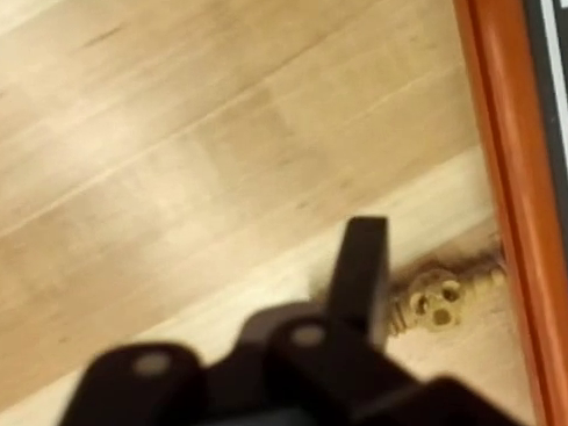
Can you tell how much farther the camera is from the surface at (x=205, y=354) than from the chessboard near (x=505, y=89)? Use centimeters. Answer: 6.1 cm
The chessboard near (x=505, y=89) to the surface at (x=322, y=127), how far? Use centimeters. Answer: 6.2 cm
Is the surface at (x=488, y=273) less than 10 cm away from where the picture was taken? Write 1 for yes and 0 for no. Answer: 0
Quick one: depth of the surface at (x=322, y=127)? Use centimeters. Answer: 28.1 cm
